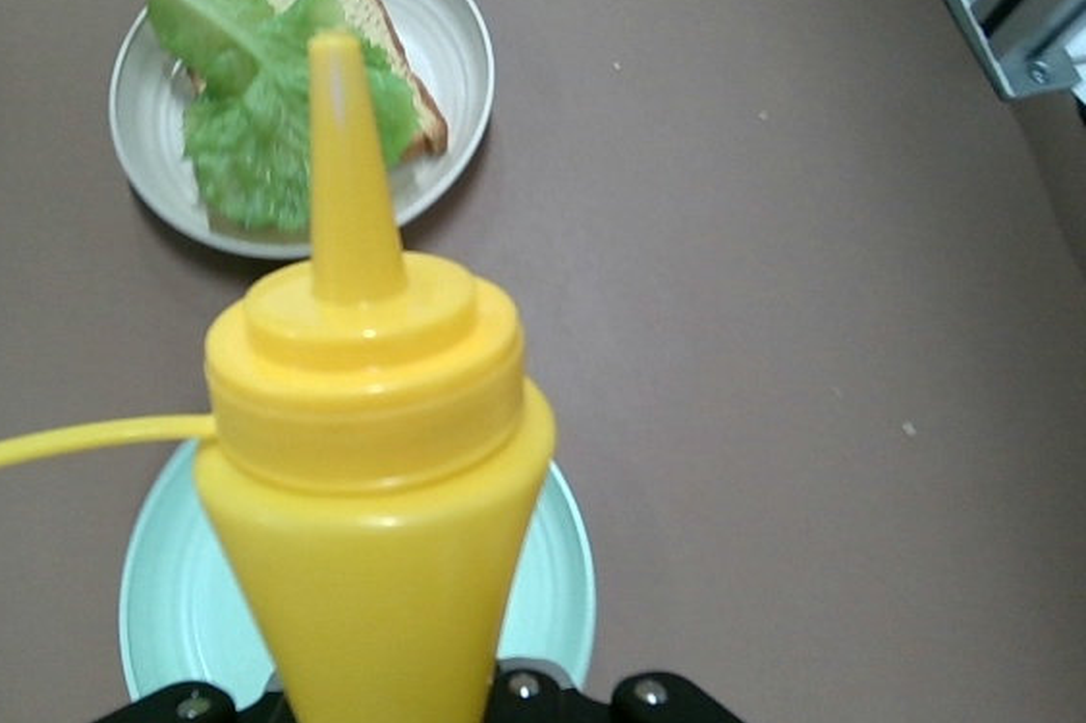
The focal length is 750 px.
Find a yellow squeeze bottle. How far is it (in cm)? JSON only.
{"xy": [373, 471], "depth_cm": 7.7}
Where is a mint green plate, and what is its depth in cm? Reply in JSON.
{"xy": [188, 627], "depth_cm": 31.8}
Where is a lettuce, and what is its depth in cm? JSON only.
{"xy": [213, 20], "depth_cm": 35.3}
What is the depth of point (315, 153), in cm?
7.6
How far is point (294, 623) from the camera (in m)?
0.08
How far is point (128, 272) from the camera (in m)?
0.38
